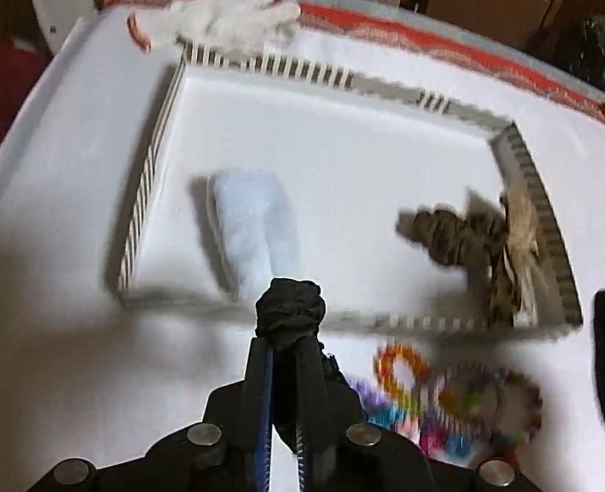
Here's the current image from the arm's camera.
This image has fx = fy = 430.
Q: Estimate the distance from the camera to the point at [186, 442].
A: Its depth is about 0.076 meters.
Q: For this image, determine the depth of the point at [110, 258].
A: Somewhere near 0.258 meters.
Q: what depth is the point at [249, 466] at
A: Roughly 0.073 meters from the viewpoint.
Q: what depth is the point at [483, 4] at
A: That's 0.829 meters.
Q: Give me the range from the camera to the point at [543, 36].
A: That's 0.890 meters.
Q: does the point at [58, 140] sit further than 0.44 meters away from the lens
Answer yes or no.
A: No.
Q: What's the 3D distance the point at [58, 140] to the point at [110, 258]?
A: My estimate is 0.120 meters.
